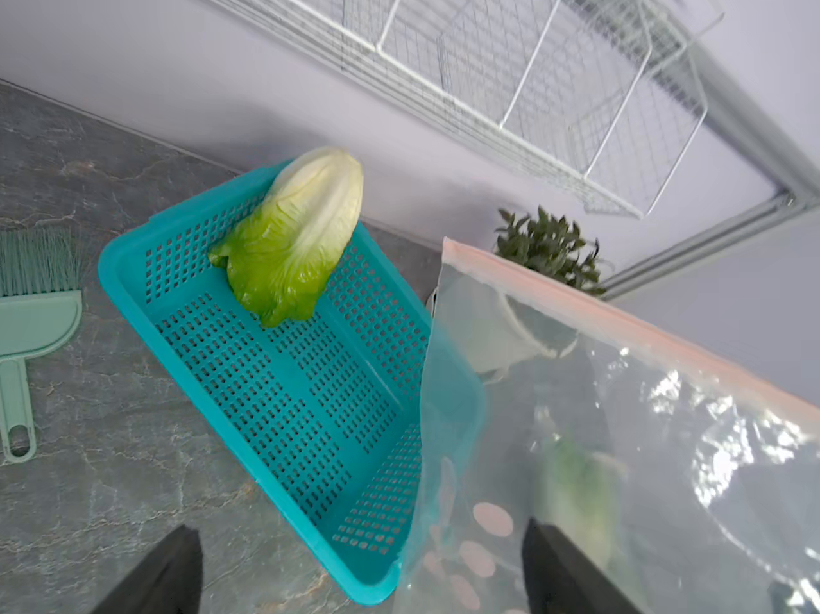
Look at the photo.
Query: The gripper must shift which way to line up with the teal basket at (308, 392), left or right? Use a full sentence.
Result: With the gripper as reference, the teal basket at (308, 392) sits to the left.
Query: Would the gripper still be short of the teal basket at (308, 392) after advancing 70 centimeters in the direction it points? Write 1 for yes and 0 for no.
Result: 0
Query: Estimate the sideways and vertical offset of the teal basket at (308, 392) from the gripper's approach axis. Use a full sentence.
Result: The alignment correction needed for the teal basket at (308, 392) in gripper coordinates is 5.3 centimeters to the left and 22.1 centimeters down.
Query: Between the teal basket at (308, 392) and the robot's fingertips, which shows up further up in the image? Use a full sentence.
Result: In the image, the teal basket at (308, 392) appears further up.
